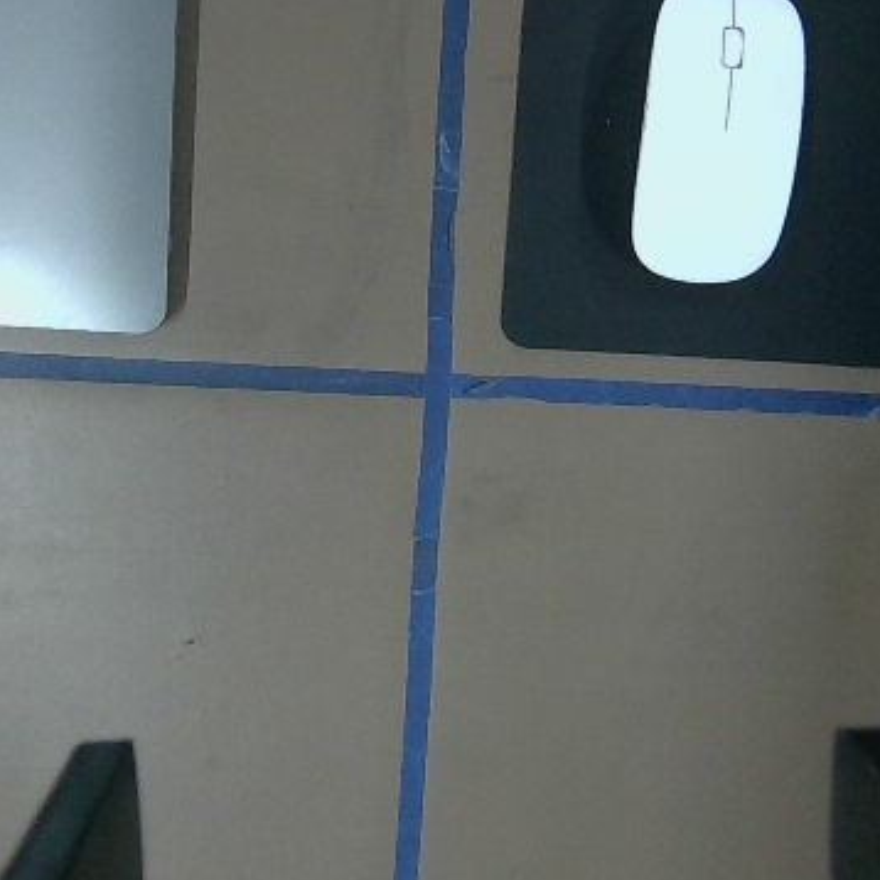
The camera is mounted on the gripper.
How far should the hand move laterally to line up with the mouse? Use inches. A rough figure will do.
4 to the right

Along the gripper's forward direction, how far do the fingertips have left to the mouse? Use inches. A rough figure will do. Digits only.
11

